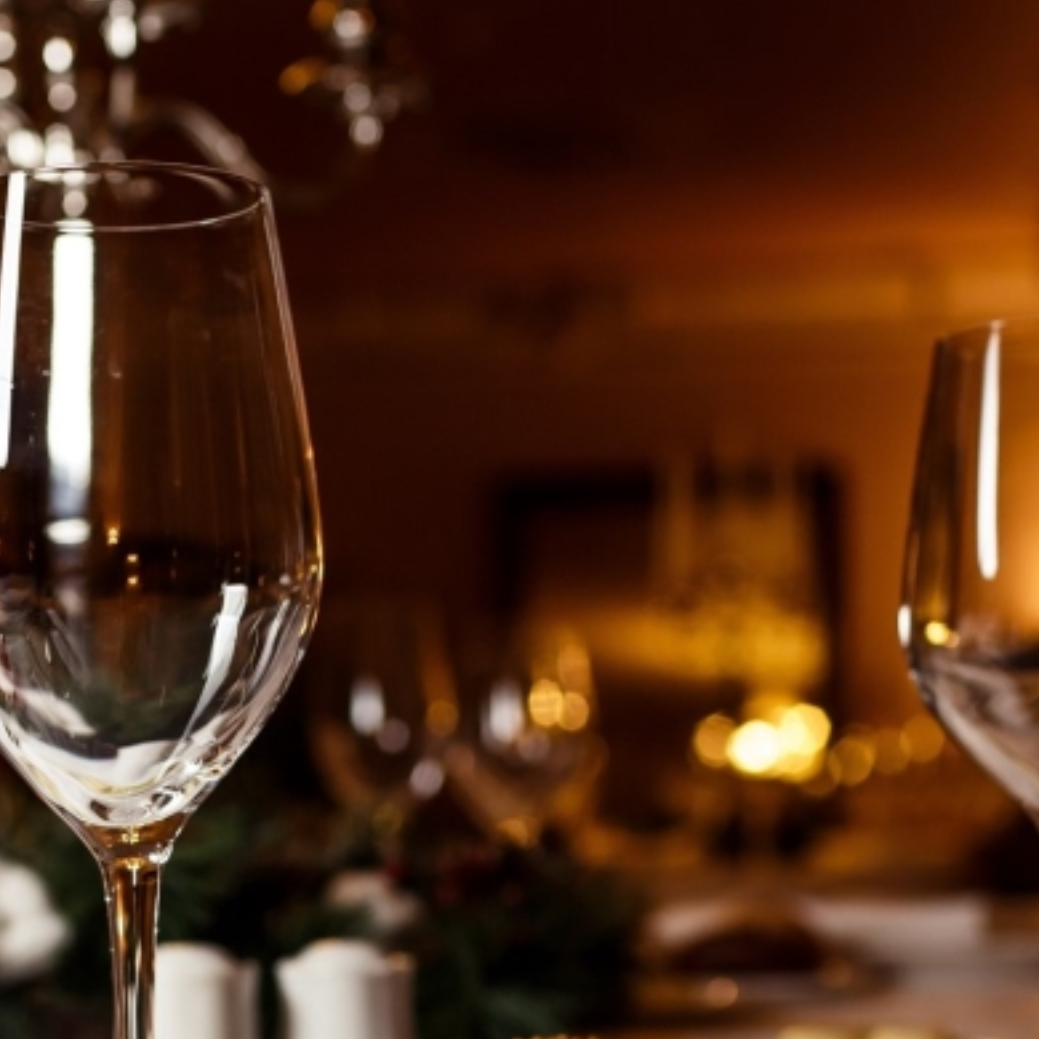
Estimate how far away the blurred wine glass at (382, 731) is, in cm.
208.4
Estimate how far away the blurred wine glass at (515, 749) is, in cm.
207.0
